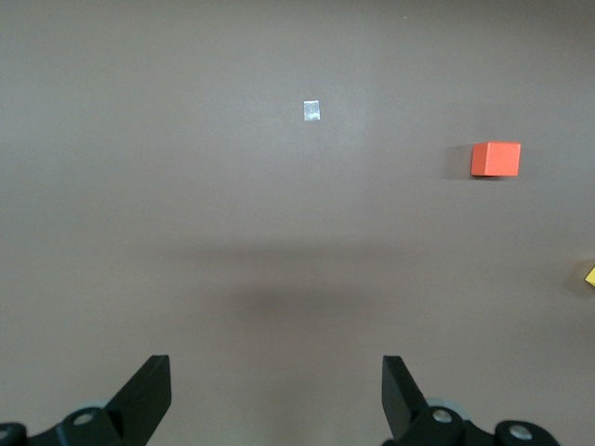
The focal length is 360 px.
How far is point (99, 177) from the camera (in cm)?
58.3
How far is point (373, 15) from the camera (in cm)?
53.9
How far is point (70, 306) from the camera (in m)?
0.62
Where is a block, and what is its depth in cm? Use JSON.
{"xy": [496, 158], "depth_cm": 52.9}
